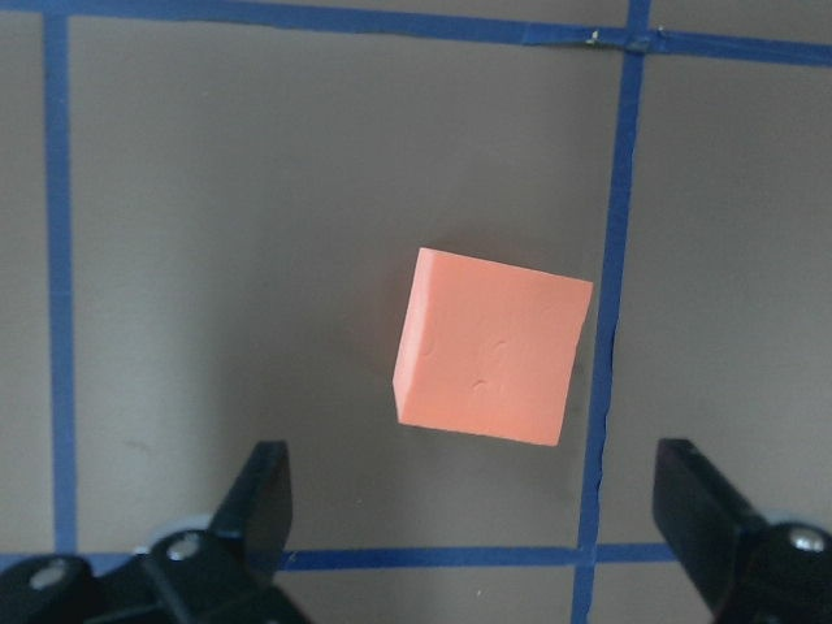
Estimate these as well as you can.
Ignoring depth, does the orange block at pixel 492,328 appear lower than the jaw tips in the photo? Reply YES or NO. NO
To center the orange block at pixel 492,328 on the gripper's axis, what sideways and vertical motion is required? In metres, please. right 0.010, up 0.020
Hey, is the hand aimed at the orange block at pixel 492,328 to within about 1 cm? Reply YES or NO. NO
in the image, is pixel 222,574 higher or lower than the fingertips lower
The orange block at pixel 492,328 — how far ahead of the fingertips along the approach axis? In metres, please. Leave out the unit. 0.061
